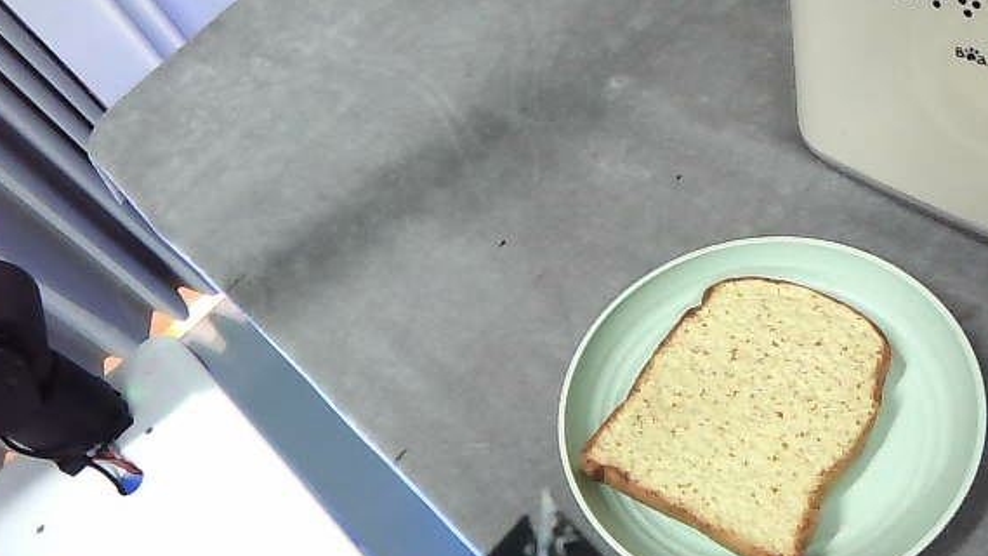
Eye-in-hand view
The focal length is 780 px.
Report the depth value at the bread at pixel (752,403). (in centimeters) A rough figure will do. 38 centimeters
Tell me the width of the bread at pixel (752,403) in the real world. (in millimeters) 108 millimeters
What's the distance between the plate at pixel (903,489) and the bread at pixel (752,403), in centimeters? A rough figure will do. 8 centimeters
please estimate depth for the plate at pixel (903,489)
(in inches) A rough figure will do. 14 inches
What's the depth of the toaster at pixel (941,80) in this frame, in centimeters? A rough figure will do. 34 centimeters
